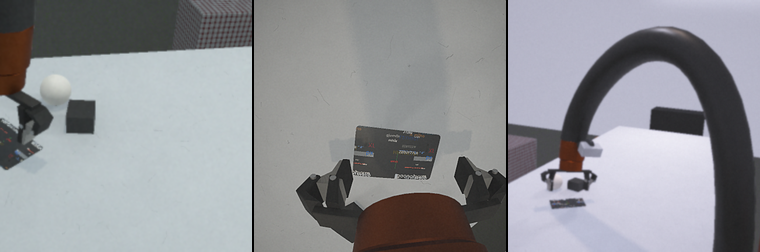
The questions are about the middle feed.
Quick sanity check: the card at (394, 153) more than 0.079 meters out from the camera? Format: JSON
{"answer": true}
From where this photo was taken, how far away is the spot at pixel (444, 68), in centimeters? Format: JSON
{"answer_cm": 13.8}
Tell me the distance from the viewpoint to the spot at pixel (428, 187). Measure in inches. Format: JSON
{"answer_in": 6.7}
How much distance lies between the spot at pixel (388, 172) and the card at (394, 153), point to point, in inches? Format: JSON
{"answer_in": 0.9}
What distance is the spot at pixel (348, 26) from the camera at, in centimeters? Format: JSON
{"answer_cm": 12.5}
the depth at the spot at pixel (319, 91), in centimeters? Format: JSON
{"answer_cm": 13.8}
